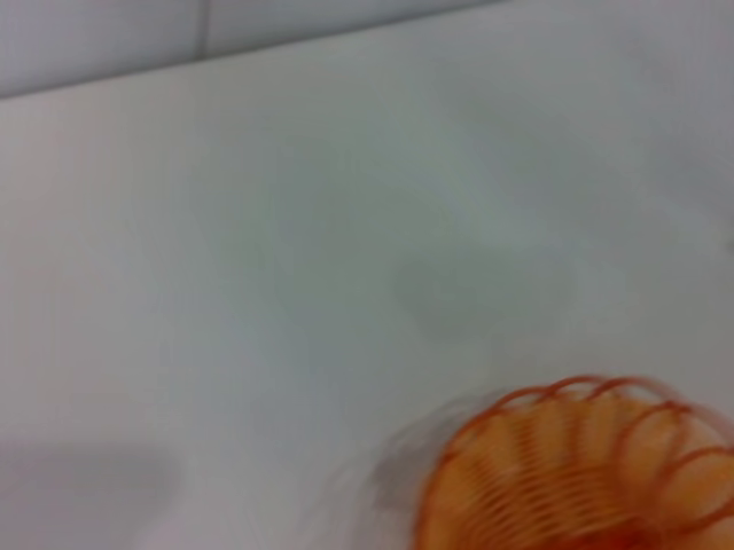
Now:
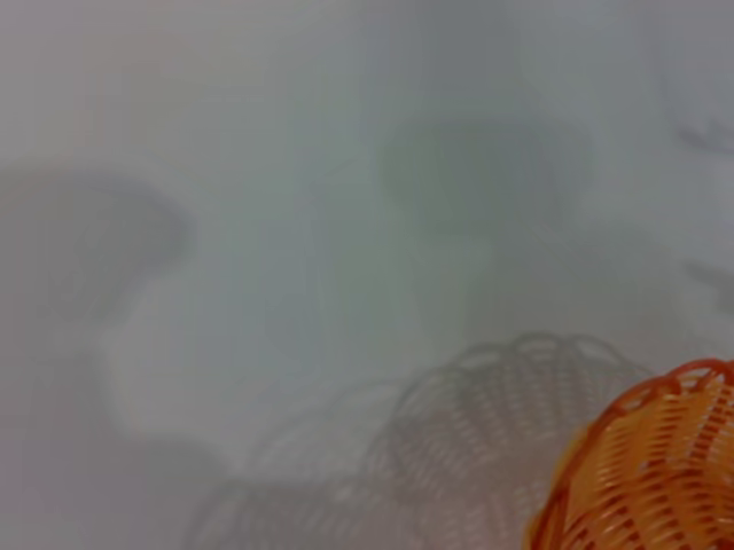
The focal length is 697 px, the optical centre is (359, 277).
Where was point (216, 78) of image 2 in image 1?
[364, 204]
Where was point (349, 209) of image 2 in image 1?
[471, 260]
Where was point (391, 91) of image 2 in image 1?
[468, 180]
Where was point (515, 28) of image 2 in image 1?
[529, 118]
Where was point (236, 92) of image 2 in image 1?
[378, 209]
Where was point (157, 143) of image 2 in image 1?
[347, 252]
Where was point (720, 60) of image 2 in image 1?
[676, 95]
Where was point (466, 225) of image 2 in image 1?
[548, 250]
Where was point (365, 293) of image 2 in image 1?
[502, 310]
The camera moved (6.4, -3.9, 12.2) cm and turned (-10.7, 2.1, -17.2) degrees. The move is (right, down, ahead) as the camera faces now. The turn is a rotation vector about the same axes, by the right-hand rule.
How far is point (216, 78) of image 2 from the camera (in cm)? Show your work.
Match in image 1: (364, 204)
Lens distortion: small
With the camera's turn undone = (364, 204) rotated by (10.7, -2.1, 17.2) degrees = (381, 71)
Parallax in x = 381 - 216 = 165 px
Pixels from centre = 381 - 359 = 22 px
Depth = (focal length · move right - pixels from centre · move ahead) / parallax = (697 · 6.4 - 22 · 12.2) / 165 = (4460.8 - 268.4) / 165 = 4192.4 / 165 = 25.4 cm
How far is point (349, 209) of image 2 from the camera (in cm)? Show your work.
Match in image 1: (471, 260)
Lens distortion: small
With the camera's turn undone = (471, 260) rotated by (10.7, -2.1, 17.2) degrees = (467, 161)
Parallax in x = 467 - 349 = 118 px
Pixels from centre = 467 - 359 = 108 px
Depth = (focal length · move right - pixels from centre · move ahead) / parallax = (697 · 6.4 - 108 · 12.2) / 118 = (4460.8 - 1317.6) / 118 = 3143.2 / 118 = 26.6 cm
